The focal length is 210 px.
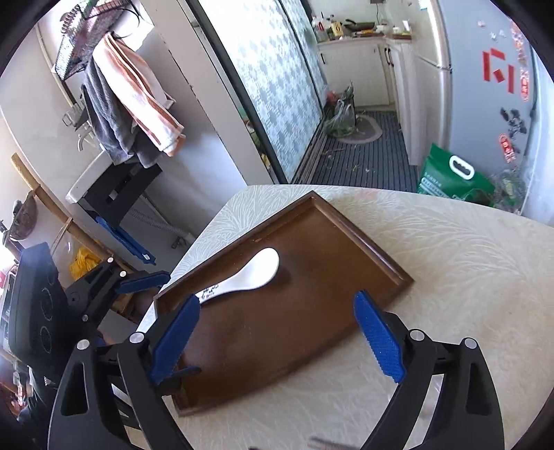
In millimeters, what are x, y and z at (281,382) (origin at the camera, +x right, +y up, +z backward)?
(5, -148, -174)

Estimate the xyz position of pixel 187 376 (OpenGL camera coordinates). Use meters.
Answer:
(-0.103, -0.165, -0.190)

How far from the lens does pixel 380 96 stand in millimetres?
1446

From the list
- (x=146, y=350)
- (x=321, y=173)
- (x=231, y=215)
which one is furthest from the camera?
(x=321, y=173)

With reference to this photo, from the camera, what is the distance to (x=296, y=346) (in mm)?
186

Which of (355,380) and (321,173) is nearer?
(355,380)

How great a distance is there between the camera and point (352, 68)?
131.8 cm

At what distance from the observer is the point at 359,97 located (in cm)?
153.9

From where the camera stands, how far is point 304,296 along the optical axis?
0.714ft

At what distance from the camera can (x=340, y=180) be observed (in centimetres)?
117.3

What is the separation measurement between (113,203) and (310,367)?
2.780 ft

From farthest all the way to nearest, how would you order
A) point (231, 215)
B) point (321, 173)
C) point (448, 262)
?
1. point (321, 173)
2. point (231, 215)
3. point (448, 262)

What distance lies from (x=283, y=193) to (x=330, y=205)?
11.5 centimetres

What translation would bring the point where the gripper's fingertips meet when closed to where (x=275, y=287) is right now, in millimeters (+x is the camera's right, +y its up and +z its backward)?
(-2, -24, -107)

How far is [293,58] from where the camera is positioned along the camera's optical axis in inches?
39.49

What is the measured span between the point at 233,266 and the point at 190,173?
614 millimetres

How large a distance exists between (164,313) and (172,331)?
221 mm

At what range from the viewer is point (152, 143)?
1.630 feet

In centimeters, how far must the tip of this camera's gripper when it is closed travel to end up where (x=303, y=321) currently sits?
9.2

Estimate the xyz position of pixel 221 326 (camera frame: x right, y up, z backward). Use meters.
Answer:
(-0.064, -0.109, -0.227)

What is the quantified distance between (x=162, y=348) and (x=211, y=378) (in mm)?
168

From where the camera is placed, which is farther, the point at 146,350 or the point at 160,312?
the point at 160,312

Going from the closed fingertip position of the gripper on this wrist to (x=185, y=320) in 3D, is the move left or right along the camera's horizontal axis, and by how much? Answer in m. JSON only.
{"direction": "left", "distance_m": 0.047}

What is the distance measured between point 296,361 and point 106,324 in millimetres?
909

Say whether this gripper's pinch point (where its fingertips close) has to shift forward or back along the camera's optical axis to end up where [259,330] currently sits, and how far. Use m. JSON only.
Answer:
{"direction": "forward", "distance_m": 0.081}

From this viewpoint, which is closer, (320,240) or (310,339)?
(310,339)

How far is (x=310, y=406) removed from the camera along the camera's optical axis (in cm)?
14.9
